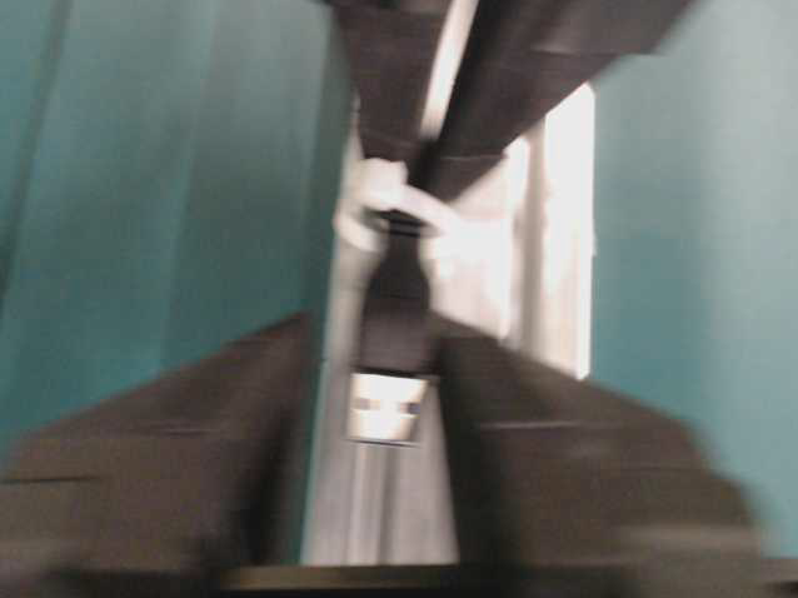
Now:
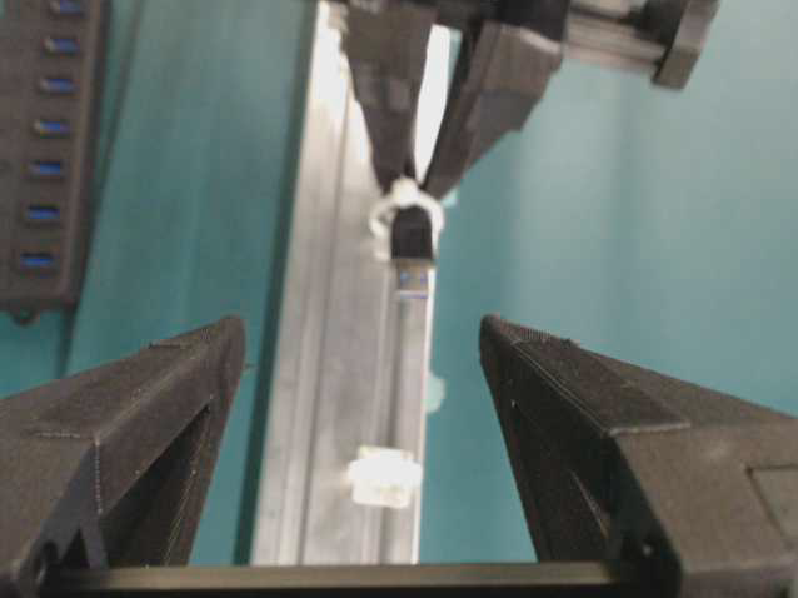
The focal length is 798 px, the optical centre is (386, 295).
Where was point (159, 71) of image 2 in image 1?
[46, 335]
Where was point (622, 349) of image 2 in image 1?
out of view
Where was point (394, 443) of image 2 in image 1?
out of view
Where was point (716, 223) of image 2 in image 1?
out of view
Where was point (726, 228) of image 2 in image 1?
out of view
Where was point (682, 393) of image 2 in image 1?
on the gripper
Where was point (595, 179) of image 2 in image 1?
out of view
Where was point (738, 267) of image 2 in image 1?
out of view
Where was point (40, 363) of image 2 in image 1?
out of view
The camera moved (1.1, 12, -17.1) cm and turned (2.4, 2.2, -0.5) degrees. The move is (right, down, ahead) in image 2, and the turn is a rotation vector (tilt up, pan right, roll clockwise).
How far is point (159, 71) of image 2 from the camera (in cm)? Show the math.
In image 1: (46, 335)
Lens distortion: small
Without the rotation = (46, 335) rotated by (-2.4, -2.2, 0.5) degrees = (8, 366)
Shift in y = 366 - 71 = 295 px
Pixels from centre = 366 - 295 = 71 px
Depth = (focal length * move down - pixels from centre * move ahead) / shift = (798 * 12 - 71 * (-17.1)) / 295 = (9576 - (-1214.1)) / 295 = 10790.1 / 295 = 36.6 cm
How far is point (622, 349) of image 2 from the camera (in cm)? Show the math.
In image 1: out of view, so can't triangulate
Estimated depth ~ 33.5 cm
